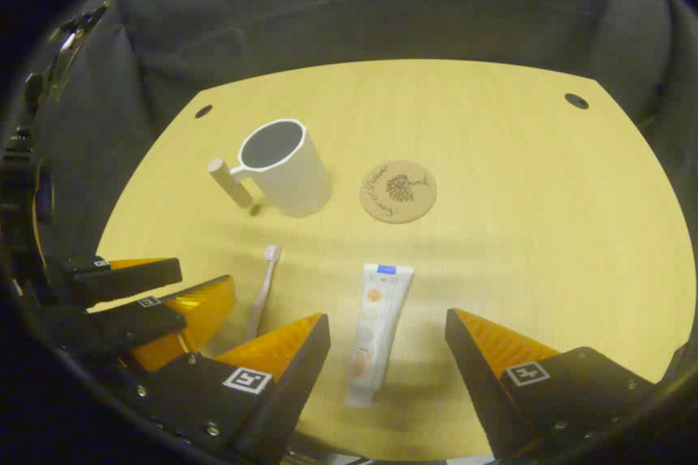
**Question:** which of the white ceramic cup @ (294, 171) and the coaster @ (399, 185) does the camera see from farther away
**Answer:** the coaster

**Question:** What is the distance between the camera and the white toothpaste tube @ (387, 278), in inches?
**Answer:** 8.4 inches

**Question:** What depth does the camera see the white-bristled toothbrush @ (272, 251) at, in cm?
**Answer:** 24.2 centimeters

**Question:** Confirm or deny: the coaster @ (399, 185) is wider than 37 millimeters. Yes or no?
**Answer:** yes

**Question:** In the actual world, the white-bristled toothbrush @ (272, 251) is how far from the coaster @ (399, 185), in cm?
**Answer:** 14.8 centimeters

